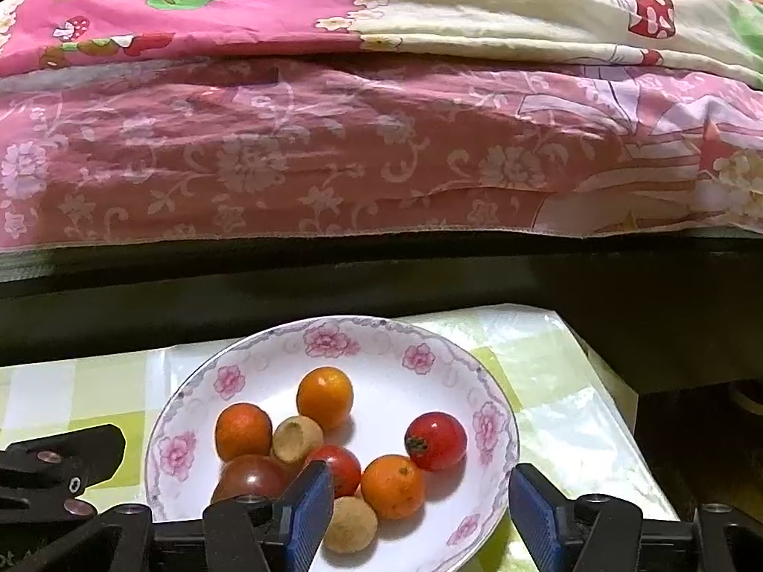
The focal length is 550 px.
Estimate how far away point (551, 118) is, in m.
0.33
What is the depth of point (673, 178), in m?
0.35
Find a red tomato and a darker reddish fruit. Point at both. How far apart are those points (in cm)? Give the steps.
Red tomato: pixel (435, 442), depth ~ 25.4 cm
Darker reddish fruit: pixel (251, 477), depth ~ 22.5 cm
Difference across the image ~ 8.1 cm
Depth difference = 25.4 - 22.5 = 2.9 cm
Distance = sqrt(difference across the image**2 + depth difference**2) = sqrt(8.1**2 + 2.9**2) = 8.6 cm
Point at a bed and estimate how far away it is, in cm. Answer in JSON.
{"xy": [423, 129], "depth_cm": 31.8}
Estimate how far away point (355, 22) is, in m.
0.32
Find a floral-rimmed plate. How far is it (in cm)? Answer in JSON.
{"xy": [482, 397], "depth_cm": 28.4}
